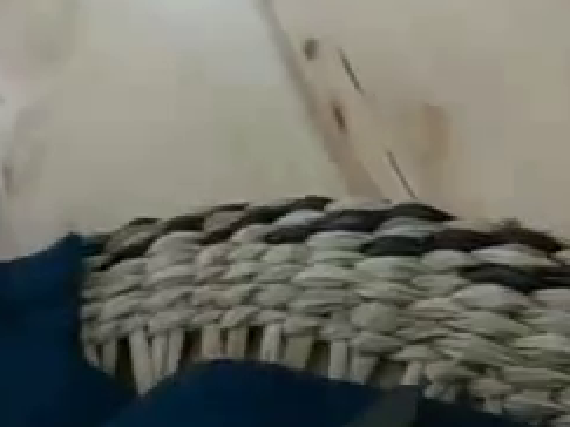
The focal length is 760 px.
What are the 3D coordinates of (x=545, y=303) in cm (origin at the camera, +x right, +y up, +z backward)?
(4.4, -1.5, -12.4)

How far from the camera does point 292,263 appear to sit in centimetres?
16.0

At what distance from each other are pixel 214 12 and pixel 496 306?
11.5 centimetres

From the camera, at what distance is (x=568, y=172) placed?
13.5cm

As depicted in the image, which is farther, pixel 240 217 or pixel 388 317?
pixel 240 217

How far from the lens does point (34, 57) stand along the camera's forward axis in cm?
24.6

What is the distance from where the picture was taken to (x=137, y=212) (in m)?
0.198

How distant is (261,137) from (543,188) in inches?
2.78

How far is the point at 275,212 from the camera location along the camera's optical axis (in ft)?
0.552

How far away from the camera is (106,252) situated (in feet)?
0.635

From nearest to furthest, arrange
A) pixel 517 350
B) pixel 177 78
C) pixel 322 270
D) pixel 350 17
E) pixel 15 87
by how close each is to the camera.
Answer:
pixel 517 350, pixel 322 270, pixel 350 17, pixel 177 78, pixel 15 87

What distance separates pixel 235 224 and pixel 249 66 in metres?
0.042

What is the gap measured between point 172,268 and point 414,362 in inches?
2.54

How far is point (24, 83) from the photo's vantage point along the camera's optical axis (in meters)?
0.244

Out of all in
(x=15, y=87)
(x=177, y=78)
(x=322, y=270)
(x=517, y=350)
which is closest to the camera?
(x=517, y=350)

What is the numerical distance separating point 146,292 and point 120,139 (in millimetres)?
48

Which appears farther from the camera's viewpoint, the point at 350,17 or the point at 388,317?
the point at 350,17

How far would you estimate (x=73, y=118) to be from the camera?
22.6 centimetres

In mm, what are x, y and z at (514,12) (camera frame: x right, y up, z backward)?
(47, 42, -154)

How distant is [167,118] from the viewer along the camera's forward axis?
204mm

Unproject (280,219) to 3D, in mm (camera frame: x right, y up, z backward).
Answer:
(0, -1, -167)

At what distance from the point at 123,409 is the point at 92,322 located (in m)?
0.024
